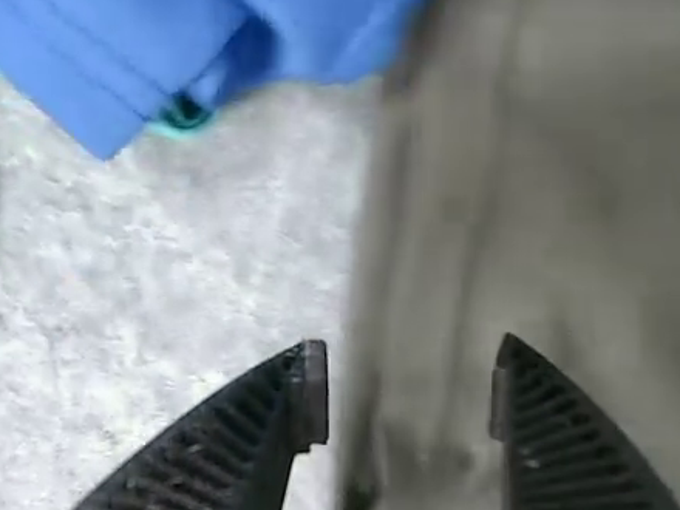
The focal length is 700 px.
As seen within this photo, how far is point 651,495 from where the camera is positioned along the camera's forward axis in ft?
0.289

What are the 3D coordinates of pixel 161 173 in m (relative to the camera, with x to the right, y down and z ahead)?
(-0.041, -0.019, 0.161)

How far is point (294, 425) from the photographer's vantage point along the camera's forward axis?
116 millimetres

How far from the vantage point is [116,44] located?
0.398 ft

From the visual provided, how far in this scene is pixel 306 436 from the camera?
4.69 inches

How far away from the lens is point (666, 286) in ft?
0.542

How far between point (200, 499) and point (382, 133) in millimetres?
93

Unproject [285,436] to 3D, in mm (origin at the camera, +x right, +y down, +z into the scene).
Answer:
(-9, 29, 112)

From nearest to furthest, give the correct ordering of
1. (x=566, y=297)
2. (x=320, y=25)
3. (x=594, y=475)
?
(x=594, y=475) → (x=320, y=25) → (x=566, y=297)

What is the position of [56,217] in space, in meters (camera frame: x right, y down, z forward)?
(-0.066, -0.009, 0.165)

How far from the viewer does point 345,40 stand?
0.414 ft

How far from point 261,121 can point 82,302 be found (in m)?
0.062

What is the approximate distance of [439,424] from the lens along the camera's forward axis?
0.576 ft

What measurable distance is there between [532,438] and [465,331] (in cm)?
7.0

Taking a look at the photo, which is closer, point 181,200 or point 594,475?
point 594,475

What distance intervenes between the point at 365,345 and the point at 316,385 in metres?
0.054

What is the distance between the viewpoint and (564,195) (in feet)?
0.525

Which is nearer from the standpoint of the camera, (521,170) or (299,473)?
(521,170)

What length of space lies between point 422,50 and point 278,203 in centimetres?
4.7

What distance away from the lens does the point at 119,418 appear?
179 millimetres

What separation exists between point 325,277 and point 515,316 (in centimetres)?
4.6

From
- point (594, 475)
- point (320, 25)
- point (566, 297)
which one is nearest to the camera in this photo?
point (594, 475)

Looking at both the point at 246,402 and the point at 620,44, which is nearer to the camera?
the point at 246,402
